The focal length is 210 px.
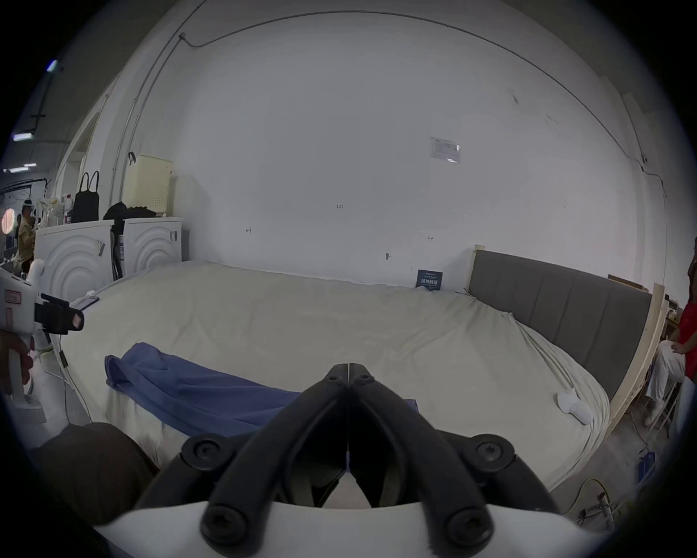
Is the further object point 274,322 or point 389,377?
point 274,322

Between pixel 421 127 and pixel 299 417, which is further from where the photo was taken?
pixel 421 127

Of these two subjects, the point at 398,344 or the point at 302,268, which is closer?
the point at 398,344

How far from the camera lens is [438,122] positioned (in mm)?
1091

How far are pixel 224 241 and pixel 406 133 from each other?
1532 millimetres

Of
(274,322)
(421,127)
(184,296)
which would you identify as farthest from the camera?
(421,127)

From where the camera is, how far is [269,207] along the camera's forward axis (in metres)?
1.30

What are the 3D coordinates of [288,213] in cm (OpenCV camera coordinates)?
(-40.7, -44.5, 130.4)

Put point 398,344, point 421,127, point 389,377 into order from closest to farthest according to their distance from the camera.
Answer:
point 389,377 → point 398,344 → point 421,127

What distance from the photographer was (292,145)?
3.937ft

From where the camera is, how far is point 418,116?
1.09 metres

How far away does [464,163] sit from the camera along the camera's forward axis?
45.06 inches

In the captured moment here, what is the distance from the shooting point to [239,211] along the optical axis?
4.336 feet

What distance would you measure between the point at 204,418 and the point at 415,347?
1.704 ft

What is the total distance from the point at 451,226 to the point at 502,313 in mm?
706

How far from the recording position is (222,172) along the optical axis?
1263 mm

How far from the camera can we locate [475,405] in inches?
12.65

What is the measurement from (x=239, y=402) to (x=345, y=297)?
659mm

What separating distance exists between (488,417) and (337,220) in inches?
49.31

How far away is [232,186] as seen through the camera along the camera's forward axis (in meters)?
1.28

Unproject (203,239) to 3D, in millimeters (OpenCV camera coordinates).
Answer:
(-1176, -318, 1386)

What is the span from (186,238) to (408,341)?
1.84 meters

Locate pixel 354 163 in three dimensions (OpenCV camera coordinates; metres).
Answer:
(0.040, -0.751, 1.208)
